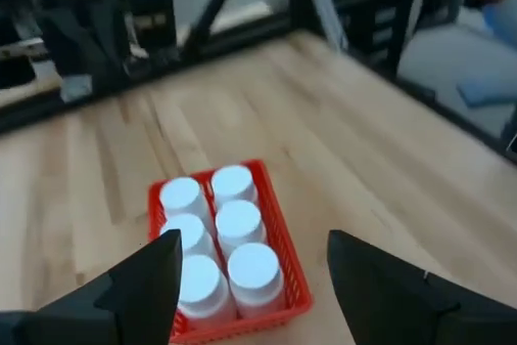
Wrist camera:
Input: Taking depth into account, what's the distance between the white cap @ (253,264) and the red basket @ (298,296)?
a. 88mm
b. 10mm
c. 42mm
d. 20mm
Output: c. 42mm
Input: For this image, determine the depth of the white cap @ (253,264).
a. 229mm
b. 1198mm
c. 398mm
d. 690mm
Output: a. 229mm
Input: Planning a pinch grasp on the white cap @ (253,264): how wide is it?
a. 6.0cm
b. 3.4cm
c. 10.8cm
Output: b. 3.4cm
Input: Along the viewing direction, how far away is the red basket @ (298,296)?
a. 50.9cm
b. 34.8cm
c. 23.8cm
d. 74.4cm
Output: c. 23.8cm
